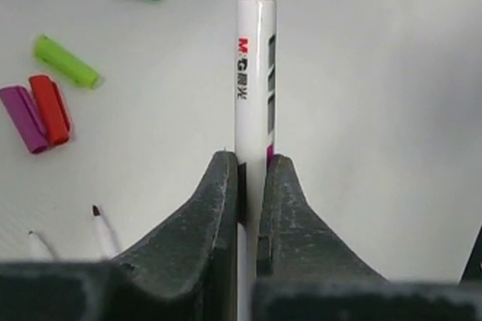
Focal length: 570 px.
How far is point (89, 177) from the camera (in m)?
0.320
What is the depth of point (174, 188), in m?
0.336
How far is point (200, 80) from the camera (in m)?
0.376
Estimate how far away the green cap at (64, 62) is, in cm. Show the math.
True span ≈ 4.3 cm
Edges: (35, 43), (96, 83)
Span in pixels = sqrt((96 - 35)^2 + (83 - 43)^2) = 73 px
Distance from the camera = focal length * true span / span in pixels = 570 * 4.3 / 73 = 33.6 cm
